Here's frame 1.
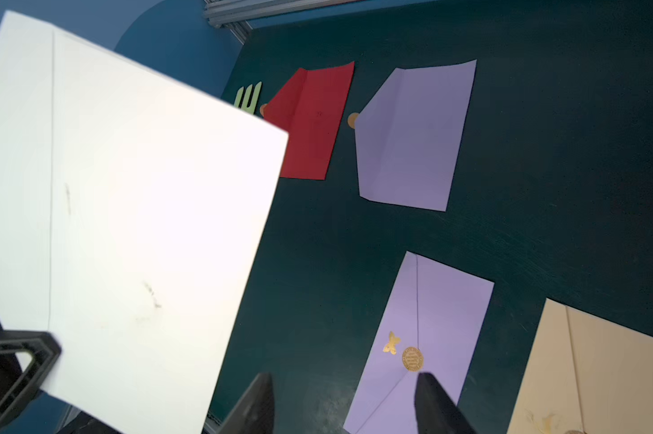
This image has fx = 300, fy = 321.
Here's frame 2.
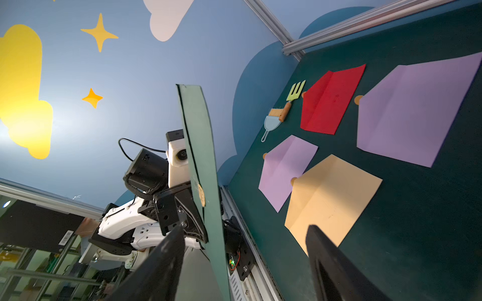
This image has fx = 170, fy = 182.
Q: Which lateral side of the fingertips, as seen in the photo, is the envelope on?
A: Right
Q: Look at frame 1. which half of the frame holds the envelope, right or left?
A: Left
